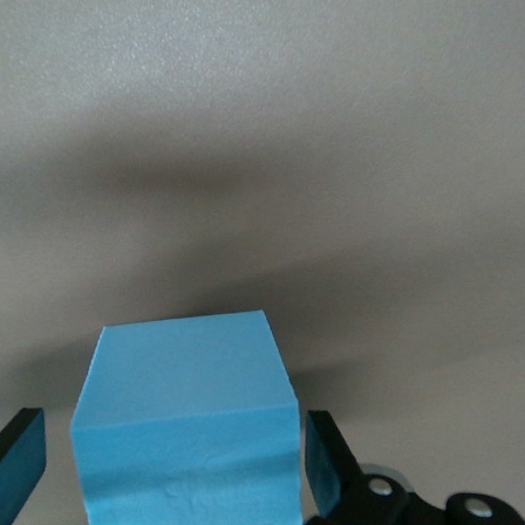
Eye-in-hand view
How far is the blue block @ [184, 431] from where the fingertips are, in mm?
around 46mm
